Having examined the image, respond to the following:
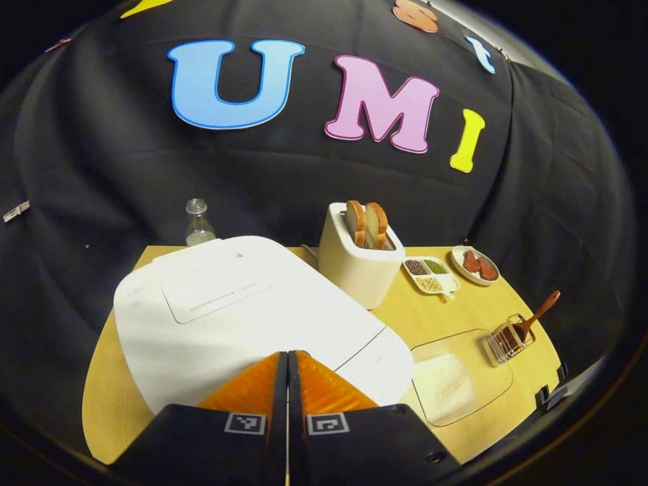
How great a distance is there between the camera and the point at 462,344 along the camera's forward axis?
1.234ft

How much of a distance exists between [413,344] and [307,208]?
473 millimetres

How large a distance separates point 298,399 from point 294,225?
23.73 inches

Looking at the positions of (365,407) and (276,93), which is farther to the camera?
(276,93)

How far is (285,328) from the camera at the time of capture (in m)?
0.168

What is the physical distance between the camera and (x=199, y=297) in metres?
0.177

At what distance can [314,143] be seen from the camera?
1.757ft

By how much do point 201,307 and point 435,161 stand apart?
2.471 feet

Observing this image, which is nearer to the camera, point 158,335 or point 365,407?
point 365,407

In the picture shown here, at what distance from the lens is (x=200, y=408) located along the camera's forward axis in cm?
5.8

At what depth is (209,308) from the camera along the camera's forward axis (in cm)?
17.0

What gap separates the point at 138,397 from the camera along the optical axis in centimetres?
19.4

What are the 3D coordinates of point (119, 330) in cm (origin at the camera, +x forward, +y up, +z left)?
(12.1, -8.2, 16.3)

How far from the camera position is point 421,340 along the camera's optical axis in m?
0.378

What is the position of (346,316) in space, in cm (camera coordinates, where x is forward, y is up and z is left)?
(18.9, -7.1, -2.1)

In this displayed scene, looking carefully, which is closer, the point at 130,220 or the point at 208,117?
the point at 208,117

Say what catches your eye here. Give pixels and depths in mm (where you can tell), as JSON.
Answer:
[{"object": "small bottle", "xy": [197, 225]}, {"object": "white rice cooker", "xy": [239, 317], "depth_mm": 169}, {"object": "plate", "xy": [474, 263], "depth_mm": 663}, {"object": "white toaster", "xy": [359, 262], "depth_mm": 396}, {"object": "chopstick holder", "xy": [510, 339]}]

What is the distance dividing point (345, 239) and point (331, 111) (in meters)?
0.370
